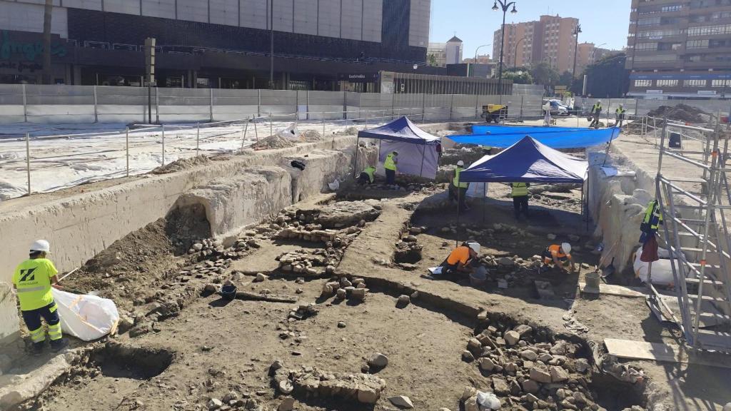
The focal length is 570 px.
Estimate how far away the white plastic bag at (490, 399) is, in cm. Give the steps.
Endpoints: (476, 398), (501, 404)
Physical size ≈ 26.3 cm
Size in pixels = √((501 − 476)² + (404 − 398)²) = 26 px
Depth = focal length × physical size ÷ size in pixels = 570 × 26.3 ÷ 26 = 576.6 cm
